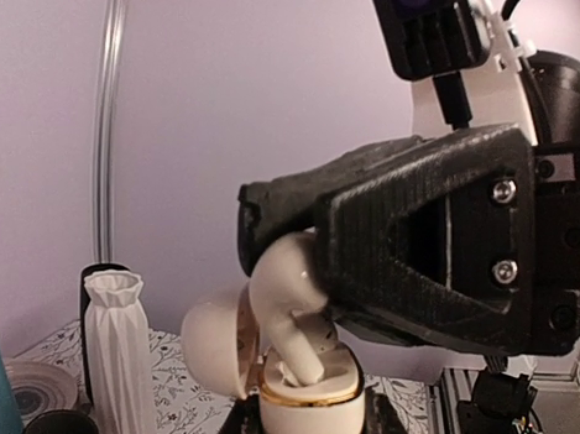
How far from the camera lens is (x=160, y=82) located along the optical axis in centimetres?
77.3

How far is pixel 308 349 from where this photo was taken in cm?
8.0

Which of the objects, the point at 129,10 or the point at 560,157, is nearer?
the point at 560,157

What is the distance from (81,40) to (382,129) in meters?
0.592

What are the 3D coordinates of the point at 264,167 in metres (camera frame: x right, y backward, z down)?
(-0.047, -0.755, -0.089)

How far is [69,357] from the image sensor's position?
0.661m

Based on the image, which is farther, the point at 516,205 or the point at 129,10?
the point at 129,10

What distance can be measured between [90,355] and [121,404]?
0.072m

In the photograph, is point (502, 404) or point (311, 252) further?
point (502, 404)

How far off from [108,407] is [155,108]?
558mm

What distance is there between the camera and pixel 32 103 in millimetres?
613

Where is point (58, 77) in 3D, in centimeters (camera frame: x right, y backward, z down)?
(-42.3, -66.0, -24.8)

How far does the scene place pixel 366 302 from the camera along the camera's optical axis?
0.072 metres

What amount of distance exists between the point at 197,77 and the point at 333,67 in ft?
0.844

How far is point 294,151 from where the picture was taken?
0.736 m

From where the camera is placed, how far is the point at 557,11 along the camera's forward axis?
0.570 metres

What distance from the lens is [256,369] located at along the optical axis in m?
0.084

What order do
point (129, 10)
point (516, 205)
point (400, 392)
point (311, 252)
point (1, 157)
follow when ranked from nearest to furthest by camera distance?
point (311, 252) < point (516, 205) < point (1, 157) < point (400, 392) < point (129, 10)

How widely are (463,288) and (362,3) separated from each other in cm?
67.5

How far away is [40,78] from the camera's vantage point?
2.022 feet

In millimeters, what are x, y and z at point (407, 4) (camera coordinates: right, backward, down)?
(40, -129, -73)

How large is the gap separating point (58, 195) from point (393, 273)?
0.794m

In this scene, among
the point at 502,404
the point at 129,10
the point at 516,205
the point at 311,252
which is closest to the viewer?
the point at 311,252
